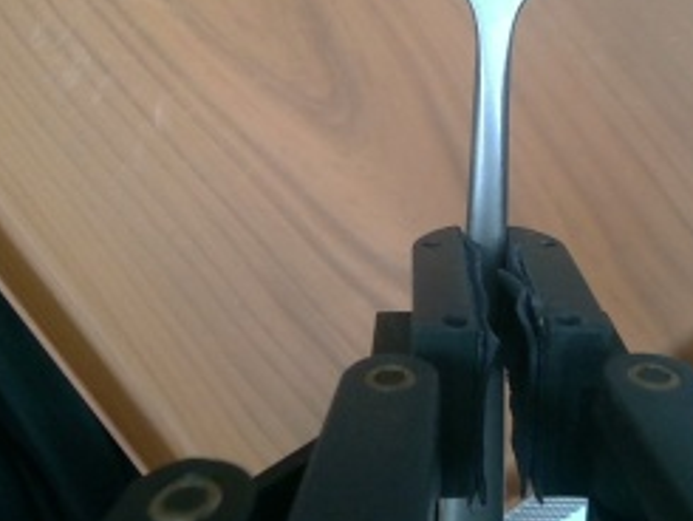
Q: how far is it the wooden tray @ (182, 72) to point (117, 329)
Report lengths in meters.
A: roughly 0.088m
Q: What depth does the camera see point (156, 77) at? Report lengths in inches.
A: roughly 8.1in
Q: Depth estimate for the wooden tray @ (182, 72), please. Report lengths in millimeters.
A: roughly 203mm
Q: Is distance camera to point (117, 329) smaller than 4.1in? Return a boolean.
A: false
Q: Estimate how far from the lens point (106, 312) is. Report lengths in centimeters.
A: roughly 22.0cm
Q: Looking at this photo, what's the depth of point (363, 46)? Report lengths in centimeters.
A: roughly 18.9cm
